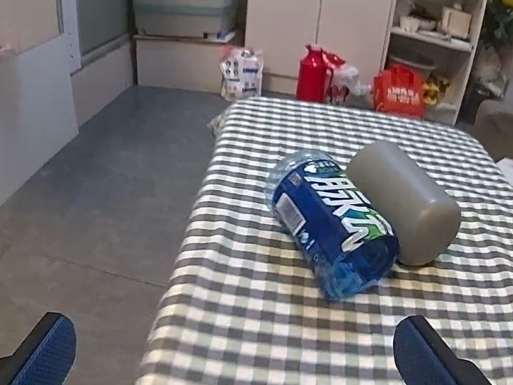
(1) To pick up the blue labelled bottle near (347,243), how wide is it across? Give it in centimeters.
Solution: 6.1
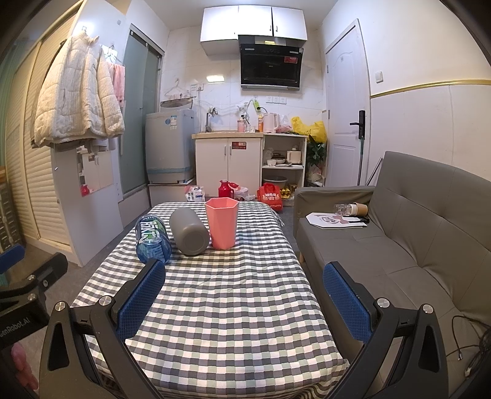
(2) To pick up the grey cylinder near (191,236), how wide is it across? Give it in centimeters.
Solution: 6.5
